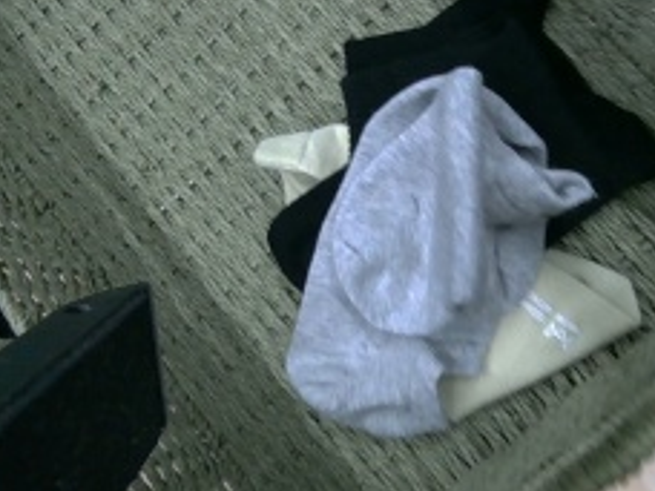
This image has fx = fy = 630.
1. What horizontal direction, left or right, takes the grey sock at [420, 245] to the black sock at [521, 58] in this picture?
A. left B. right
B.
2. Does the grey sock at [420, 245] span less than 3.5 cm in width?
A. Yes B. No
B.
